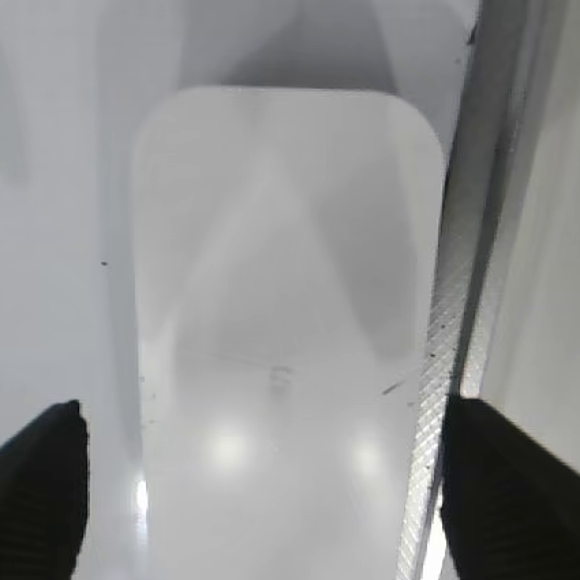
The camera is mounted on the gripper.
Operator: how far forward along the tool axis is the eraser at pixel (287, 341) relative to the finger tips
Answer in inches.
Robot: 0.8 in ahead.
